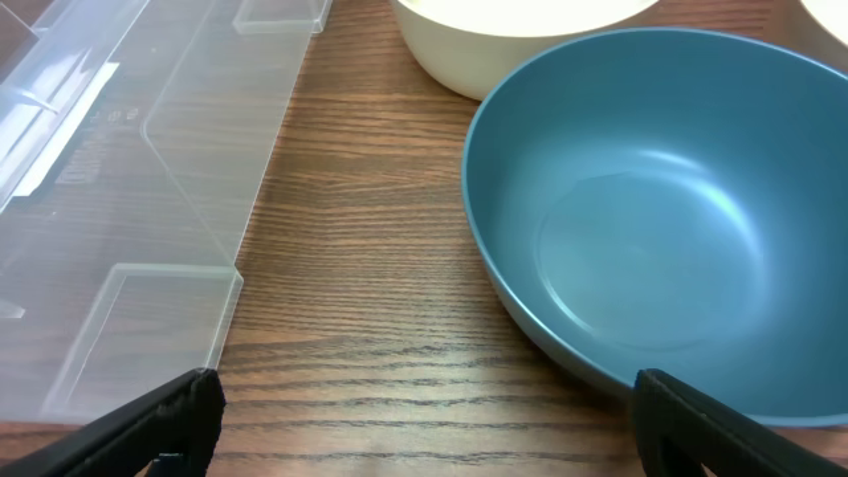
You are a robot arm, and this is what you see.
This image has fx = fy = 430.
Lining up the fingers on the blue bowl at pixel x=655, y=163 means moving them twelve centimetres right and one centimetre up.
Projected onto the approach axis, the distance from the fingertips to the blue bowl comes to fifteen centimetres.
